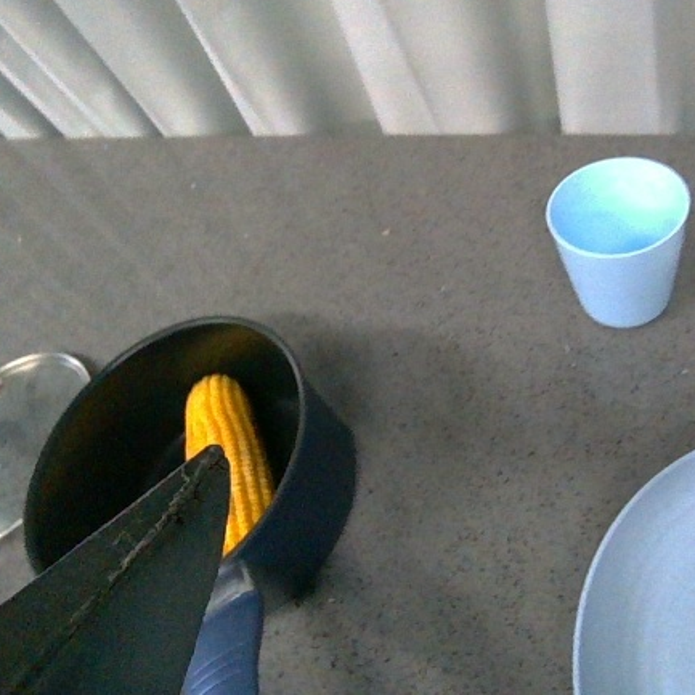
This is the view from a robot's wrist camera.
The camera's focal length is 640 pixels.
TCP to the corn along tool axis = 235 millimeters
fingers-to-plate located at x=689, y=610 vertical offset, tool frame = Down 195 millimeters
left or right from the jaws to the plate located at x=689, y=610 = Right
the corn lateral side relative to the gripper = Left
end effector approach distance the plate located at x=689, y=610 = 111 millimeters
